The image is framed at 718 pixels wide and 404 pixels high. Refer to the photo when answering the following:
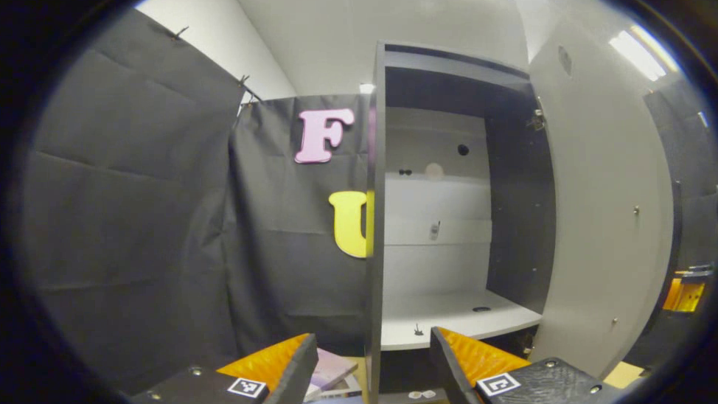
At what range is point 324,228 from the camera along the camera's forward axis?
1051 millimetres

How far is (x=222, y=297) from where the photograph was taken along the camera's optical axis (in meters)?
0.883

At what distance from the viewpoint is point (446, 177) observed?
69.4cm

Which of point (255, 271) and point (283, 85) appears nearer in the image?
point (255, 271)

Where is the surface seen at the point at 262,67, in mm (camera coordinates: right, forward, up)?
(-1006, 1932, 1594)

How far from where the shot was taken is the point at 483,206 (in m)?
0.683

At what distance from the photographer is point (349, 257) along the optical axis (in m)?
1.015

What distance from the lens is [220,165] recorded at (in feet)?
3.440

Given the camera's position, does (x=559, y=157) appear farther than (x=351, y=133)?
No

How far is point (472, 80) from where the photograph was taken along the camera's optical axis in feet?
1.435

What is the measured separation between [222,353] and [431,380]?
94.7 cm

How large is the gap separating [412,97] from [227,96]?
107.6 centimetres

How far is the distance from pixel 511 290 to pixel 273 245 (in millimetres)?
959

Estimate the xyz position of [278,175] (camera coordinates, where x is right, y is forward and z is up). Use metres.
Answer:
(-0.398, 1.108, 0.152)

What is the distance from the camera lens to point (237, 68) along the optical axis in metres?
1.499

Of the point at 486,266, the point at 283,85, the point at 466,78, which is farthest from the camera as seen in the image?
the point at 283,85

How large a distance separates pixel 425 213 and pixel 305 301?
0.708 meters

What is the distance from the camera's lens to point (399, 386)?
0.421m

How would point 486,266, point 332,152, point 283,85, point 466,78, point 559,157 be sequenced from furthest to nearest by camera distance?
point 283,85 → point 332,152 → point 486,266 → point 466,78 → point 559,157

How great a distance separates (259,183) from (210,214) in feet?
0.959

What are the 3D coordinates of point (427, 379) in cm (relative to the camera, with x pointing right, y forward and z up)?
(18.2, 44.1, -53.9)

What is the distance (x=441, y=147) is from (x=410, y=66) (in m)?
0.349
